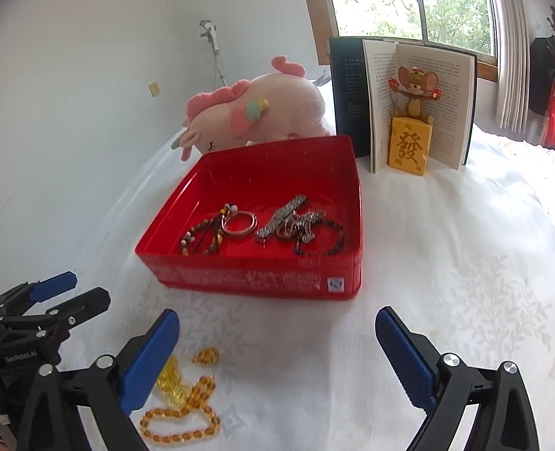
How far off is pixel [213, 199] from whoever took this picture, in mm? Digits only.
407
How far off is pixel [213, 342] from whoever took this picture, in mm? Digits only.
220
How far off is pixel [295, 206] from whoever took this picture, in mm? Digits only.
331
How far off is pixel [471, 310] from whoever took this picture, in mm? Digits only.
173
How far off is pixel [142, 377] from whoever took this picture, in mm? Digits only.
65
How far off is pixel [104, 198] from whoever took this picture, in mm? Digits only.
1040
